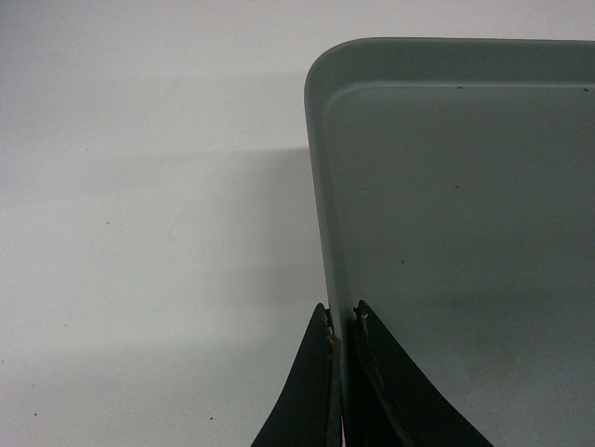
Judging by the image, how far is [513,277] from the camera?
11.2 cm

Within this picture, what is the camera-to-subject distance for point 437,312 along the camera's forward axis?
10.7 centimetres

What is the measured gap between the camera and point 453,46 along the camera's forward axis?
15.8 cm

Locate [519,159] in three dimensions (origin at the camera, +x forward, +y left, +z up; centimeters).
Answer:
(14.1, -8.2, 2.7)

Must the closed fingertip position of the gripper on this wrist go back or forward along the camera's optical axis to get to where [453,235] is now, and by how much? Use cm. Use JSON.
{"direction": "forward", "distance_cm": 2.1}

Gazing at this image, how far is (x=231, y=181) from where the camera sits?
199 mm

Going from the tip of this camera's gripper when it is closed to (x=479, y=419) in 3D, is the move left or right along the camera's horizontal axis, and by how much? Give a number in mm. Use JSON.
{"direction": "right", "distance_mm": 37}

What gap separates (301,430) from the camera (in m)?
0.061

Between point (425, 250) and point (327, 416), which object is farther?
point (425, 250)

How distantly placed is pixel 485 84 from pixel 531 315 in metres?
0.102

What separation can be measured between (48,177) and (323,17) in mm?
225

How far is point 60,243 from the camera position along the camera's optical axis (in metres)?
0.176

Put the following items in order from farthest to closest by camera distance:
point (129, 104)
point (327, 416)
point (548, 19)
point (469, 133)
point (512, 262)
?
point (548, 19) > point (129, 104) > point (469, 133) > point (512, 262) > point (327, 416)

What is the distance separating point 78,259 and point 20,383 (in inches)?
2.12

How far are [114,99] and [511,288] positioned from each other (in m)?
0.238

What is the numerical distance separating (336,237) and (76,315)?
117 millimetres

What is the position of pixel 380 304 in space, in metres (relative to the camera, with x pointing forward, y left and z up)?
(0.109, -0.022, -0.022)

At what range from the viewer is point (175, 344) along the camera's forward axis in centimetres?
15.2

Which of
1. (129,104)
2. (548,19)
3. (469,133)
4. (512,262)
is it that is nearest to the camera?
(512,262)

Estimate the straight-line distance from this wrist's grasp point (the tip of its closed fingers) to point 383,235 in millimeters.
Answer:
33

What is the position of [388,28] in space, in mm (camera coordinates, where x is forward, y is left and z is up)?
(288, -65, 156)

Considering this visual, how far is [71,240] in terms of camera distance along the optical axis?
0.177 m

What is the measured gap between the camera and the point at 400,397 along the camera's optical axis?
0.221 ft

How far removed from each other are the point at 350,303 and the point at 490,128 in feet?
0.308

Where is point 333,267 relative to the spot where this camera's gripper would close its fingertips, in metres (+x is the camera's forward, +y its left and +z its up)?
(0.015, 0.000, 0.011)

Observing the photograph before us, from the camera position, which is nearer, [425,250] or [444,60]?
[425,250]

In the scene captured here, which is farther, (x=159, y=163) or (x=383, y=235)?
(x=159, y=163)
